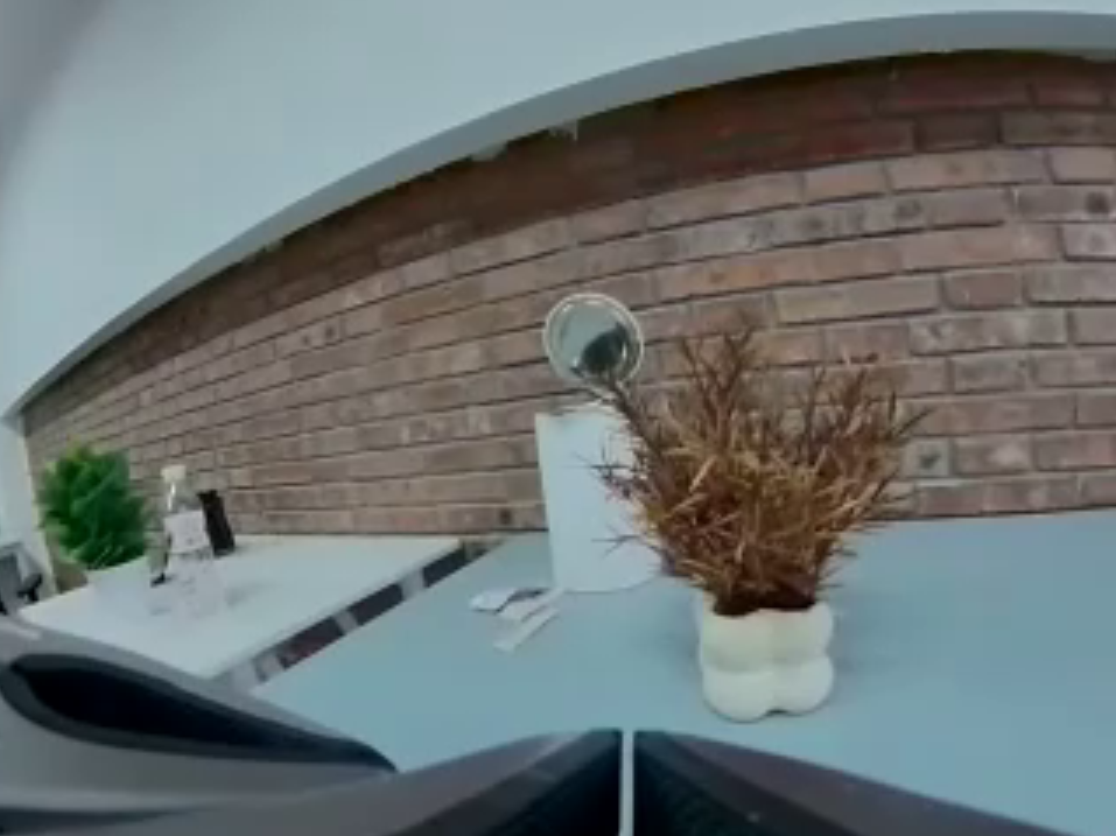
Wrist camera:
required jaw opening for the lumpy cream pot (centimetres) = 8.9
